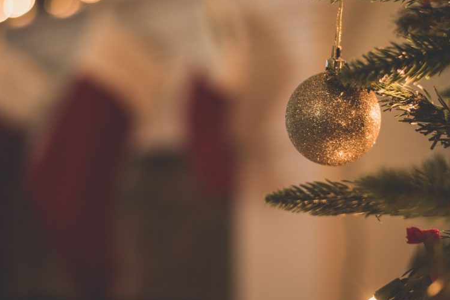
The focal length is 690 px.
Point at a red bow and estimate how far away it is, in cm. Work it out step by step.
Pixel: (421, 235)
Opposite edges: (407, 235), (439, 235)
Size in the image = 439 - 407 = 32 px
True size: about 1.9 cm
Distance = focal length * true size / size in the image = 690 * 1.9 / 32 = 41.0 cm
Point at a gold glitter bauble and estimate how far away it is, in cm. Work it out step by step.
Pixel: (332, 121)
Opposite edges: (287, 105), (376, 136)
Size in the image = sqrt((376 - 287)^2 + (136 - 105)^2) = 94 px
True size: about 6.2 cm
Distance = focal length * true size / size in the image = 690 * 6.2 / 94 = 45.5 cm
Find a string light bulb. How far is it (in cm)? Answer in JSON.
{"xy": [383, 294], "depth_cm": 44.1}
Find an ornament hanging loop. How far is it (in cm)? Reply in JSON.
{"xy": [336, 50], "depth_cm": 46.6}
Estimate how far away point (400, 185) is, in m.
0.377
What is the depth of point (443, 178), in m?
0.380
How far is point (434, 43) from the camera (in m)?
0.433
